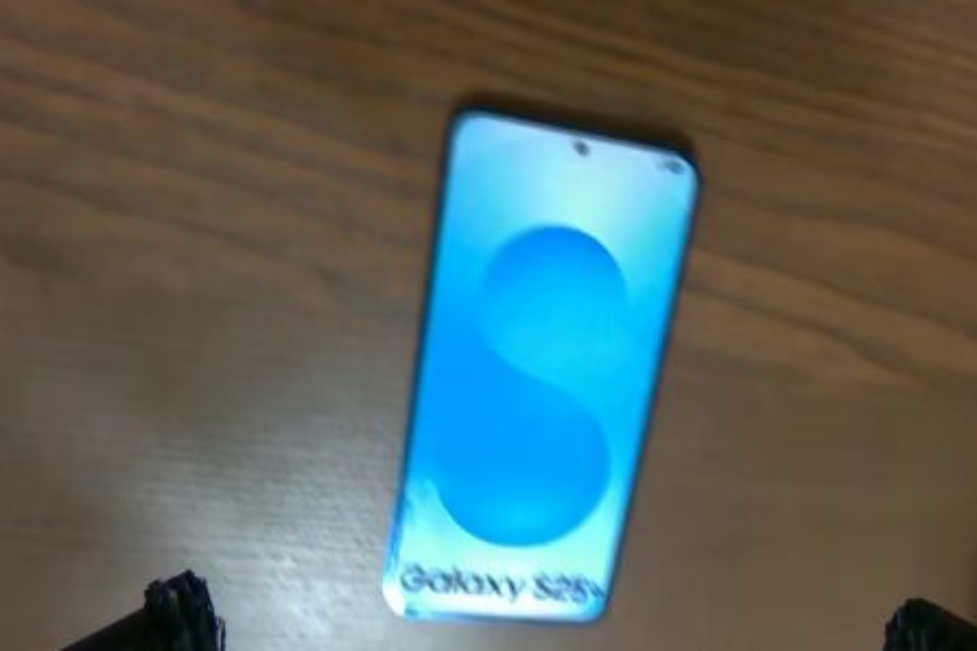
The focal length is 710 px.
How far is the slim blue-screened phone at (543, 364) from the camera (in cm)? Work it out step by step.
Physical size ~ 15.6 cm
Edges: (506, 616), (579, 126)
Apparent size = sqrt((579 - 506)**2 + (616 - 126)**2) = 495 px
Depth = focal length * physical size / apparent size = 710 * 15.6 / 495 = 22.4 cm
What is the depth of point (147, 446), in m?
0.208
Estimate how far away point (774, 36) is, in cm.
21.1
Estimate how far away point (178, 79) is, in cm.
18.4
